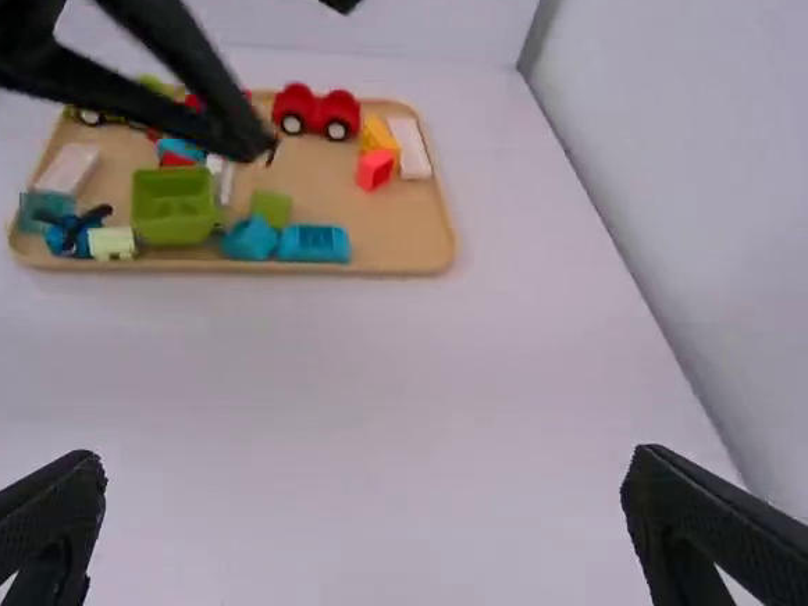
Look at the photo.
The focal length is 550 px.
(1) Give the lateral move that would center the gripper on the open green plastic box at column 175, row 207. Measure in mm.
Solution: 165 millimetres left or so.
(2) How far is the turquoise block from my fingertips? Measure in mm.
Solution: Approximately 376 millimetres.
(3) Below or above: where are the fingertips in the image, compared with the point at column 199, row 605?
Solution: The fingertips appear above the point at column 199, row 605 in the image.
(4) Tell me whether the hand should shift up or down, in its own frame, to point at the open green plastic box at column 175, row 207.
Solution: It's down in the gripper's frame.
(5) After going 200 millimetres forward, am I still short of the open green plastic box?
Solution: yes
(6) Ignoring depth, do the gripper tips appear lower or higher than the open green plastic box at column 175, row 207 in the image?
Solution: The gripper tips are lower in the image.
